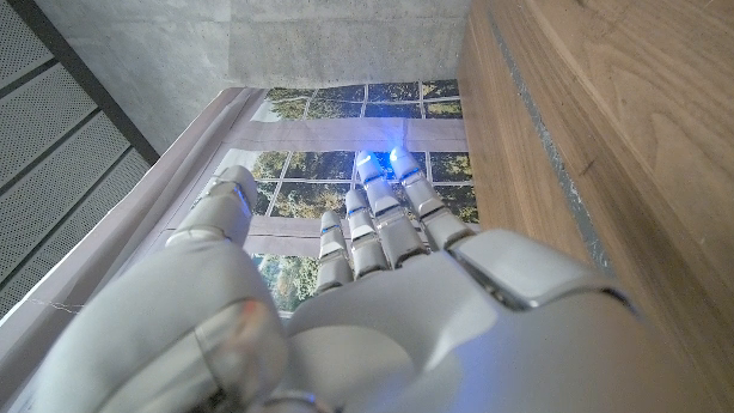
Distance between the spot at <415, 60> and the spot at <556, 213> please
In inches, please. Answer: About 31.6 in
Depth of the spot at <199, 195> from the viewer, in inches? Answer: About 26.9 in
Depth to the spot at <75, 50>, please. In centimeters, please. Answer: About 109.3 cm
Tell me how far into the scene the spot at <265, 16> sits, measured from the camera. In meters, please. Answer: About 0.918 m
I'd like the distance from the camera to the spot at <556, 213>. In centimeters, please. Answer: About 31.8 cm
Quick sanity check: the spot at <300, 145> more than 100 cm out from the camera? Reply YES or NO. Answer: NO
